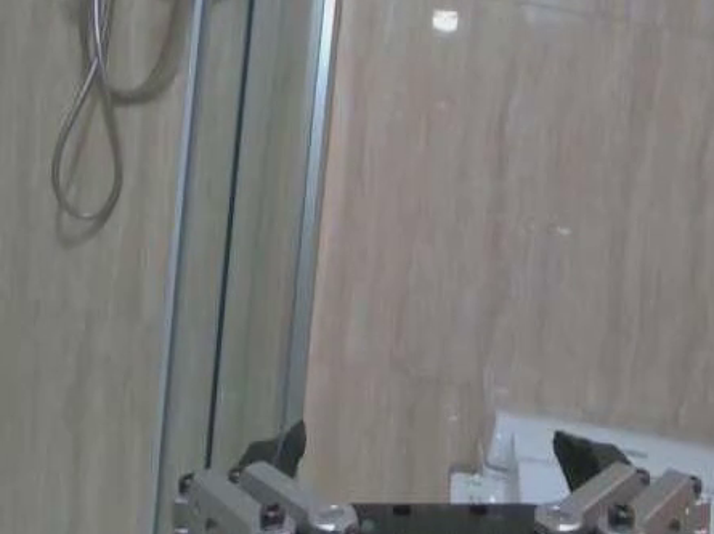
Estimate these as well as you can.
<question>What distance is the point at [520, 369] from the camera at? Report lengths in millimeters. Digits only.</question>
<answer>988</answer>
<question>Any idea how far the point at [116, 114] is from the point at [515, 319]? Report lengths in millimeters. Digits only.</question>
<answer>831</answer>
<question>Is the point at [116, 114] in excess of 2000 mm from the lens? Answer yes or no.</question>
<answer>No</answer>
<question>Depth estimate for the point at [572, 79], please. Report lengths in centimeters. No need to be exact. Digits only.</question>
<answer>98</answer>
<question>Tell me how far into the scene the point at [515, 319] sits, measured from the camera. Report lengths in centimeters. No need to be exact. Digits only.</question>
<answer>99</answer>
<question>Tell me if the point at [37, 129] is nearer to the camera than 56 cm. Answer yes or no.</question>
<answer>No</answer>
